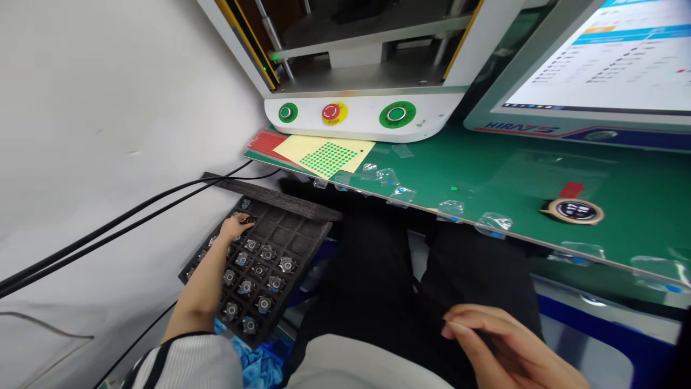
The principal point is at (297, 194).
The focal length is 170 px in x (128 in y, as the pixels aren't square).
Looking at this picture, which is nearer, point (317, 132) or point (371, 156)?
point (371, 156)

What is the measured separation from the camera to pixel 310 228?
1.653ft

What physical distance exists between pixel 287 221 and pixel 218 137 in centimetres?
37.7

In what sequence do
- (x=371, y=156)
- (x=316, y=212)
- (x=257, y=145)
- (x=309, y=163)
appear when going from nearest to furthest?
(x=316, y=212) < (x=371, y=156) < (x=309, y=163) < (x=257, y=145)

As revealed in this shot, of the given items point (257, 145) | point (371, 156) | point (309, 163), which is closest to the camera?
point (371, 156)

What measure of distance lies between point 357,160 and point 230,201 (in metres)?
0.474

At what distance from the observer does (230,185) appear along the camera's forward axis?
43.7 centimetres

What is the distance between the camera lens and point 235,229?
493 millimetres

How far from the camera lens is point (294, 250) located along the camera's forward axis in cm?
48.1

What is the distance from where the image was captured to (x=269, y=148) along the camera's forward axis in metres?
0.486

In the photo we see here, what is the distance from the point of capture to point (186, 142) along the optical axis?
0.440m

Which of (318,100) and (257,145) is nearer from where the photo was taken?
(318,100)

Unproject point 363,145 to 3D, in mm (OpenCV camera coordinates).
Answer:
(147, -146, 386)

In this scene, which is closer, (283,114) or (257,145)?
(283,114)

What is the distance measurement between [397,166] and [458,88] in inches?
6.57

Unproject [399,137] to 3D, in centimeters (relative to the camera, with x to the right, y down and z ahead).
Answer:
(20.0, -14.9, 33.9)

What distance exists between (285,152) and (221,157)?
203 millimetres

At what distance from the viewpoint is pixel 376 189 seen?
33.4 cm

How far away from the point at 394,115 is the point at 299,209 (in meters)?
0.287

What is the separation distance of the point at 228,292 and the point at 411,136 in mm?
675

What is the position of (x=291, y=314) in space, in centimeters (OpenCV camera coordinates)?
(-3.0, 77.2, 84.5)

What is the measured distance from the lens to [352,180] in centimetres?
35.9

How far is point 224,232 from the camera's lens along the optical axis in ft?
1.563
